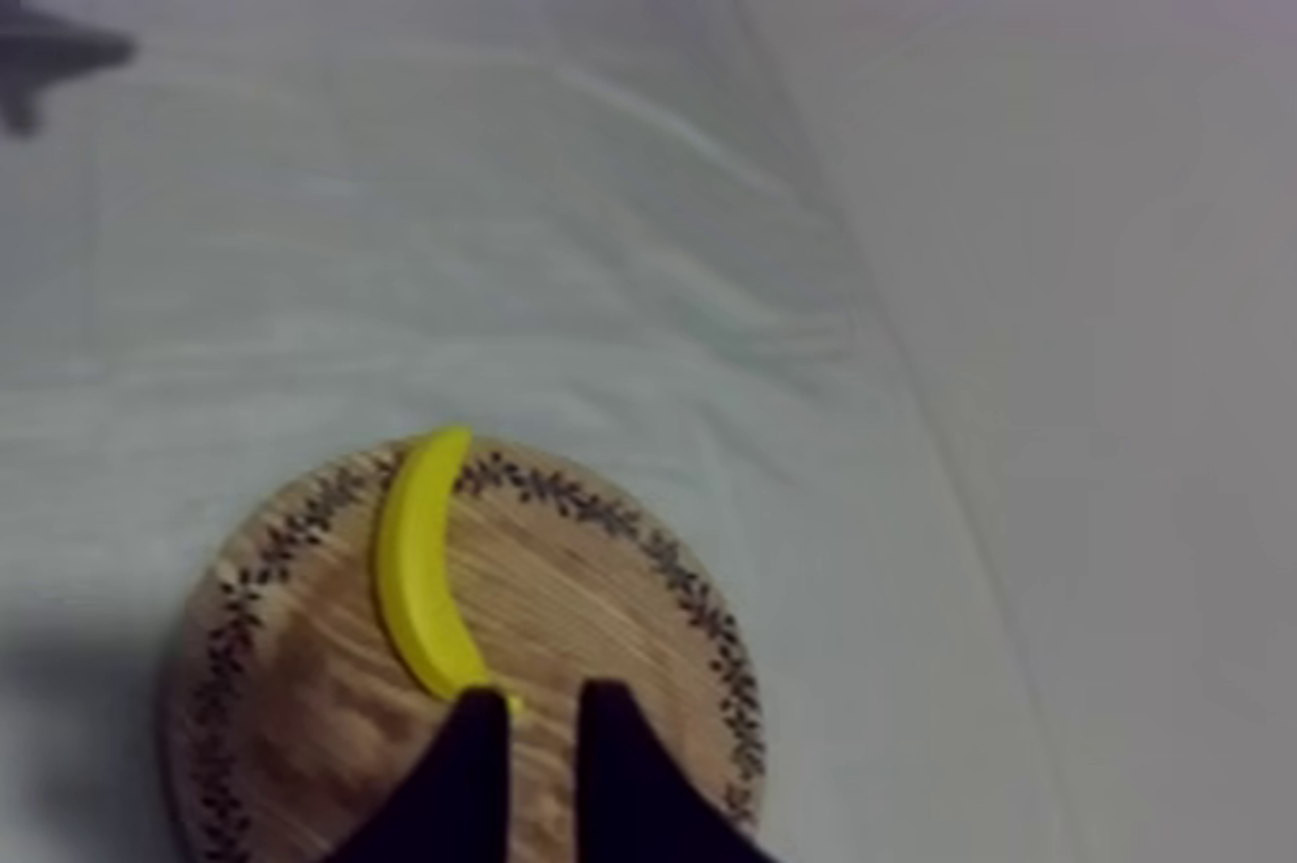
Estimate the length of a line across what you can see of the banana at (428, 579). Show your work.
Real size ≈ 12.2 cm
Edges: (416, 443), (439, 696)
Apparent size = √((439 - 416)² + (696 - 443)²) = 254 px
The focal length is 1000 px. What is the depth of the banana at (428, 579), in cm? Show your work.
Distance = focal length · real size / apparent size = 1000 · 12.2 / 254 = 48.0 cm
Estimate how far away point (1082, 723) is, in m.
0.599
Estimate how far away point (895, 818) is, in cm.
54.7
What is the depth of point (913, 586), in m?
0.616
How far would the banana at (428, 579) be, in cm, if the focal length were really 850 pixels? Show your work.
Distance = focal length · real size / apparent size = 850 · 12.2 / 254 = 40.8 cm
